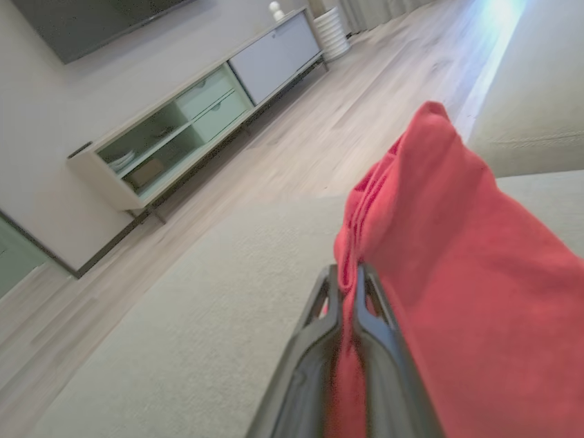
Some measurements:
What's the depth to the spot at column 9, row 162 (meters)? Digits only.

1.84

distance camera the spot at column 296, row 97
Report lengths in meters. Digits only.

2.79

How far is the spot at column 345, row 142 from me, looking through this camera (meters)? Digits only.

1.59

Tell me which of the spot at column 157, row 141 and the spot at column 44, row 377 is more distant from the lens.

spot at column 157, row 141

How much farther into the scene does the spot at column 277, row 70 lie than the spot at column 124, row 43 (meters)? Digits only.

0.36

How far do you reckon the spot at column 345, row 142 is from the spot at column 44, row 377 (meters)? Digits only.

1.57

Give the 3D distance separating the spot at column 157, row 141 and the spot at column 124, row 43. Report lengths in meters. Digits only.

0.63

